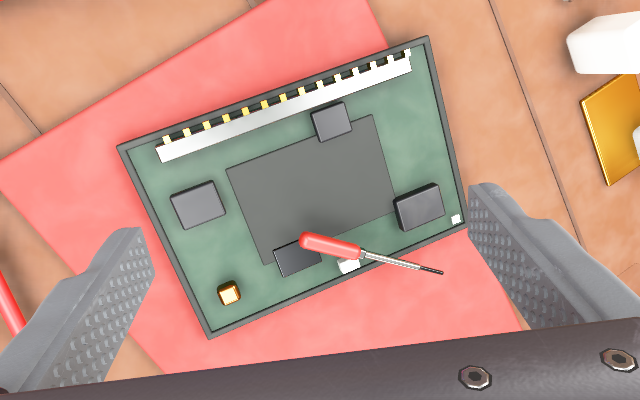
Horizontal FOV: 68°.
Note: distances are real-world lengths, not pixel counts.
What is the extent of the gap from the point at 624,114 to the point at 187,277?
1.989ft

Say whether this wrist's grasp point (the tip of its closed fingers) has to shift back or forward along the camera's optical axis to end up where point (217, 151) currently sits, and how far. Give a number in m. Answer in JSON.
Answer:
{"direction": "forward", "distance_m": 0.328}

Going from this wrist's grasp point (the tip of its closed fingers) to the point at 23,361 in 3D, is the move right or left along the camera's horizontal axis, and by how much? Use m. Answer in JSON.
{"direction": "left", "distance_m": 0.060}

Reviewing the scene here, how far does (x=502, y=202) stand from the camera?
14.3cm

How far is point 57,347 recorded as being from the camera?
10.6cm

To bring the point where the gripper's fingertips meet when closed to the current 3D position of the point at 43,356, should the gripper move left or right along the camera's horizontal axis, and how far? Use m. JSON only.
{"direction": "left", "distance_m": 0.057}

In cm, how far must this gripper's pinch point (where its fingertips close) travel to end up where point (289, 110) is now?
33.6

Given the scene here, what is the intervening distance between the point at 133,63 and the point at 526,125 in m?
0.48

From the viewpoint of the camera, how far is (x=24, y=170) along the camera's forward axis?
0.46m

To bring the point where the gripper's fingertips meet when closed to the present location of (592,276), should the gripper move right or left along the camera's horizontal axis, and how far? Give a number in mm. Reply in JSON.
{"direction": "right", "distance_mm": 65}

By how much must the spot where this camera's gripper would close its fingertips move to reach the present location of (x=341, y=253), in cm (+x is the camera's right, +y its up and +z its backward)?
(2.8, -4.7, -34.7)

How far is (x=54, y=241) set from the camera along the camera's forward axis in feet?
1.58

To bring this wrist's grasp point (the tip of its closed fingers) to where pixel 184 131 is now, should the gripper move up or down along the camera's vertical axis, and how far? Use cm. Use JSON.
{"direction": "up", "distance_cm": 7.7}

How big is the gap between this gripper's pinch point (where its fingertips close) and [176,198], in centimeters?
34.8

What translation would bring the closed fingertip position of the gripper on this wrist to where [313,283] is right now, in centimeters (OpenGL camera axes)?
(-0.4, -8.9, -39.7)

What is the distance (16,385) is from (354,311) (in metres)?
0.52

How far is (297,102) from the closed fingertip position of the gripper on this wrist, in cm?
33.8

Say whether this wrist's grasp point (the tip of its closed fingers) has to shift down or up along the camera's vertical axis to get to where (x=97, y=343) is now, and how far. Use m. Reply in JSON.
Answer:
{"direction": "down", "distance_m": 0.026}

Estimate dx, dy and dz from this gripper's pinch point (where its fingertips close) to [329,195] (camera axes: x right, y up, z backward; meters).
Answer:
(0.015, 0.016, -0.368)

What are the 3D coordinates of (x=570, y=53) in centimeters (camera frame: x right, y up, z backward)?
(31.7, 18.5, -59.5)
